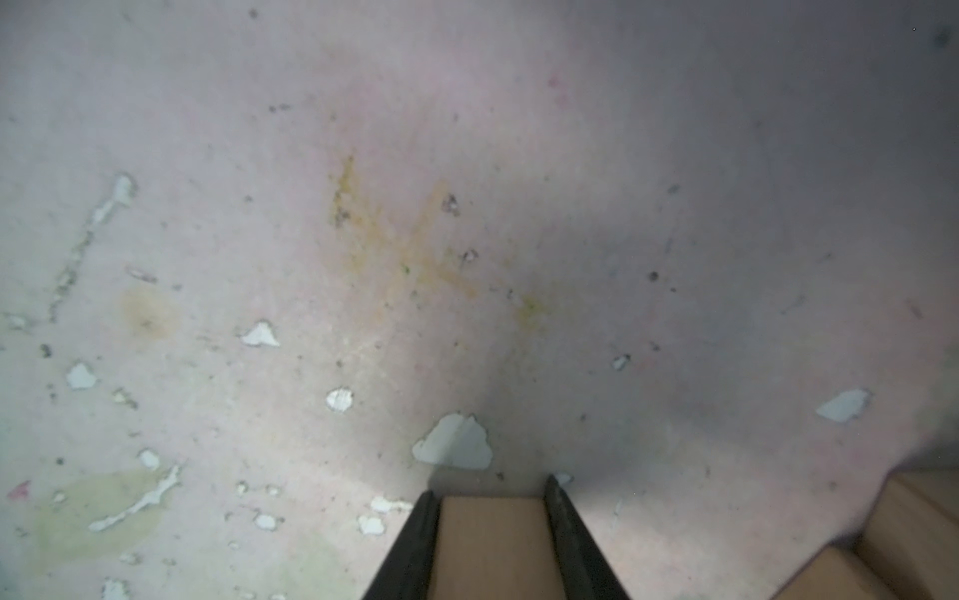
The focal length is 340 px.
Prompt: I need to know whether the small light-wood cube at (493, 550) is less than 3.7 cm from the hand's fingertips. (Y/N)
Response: Y

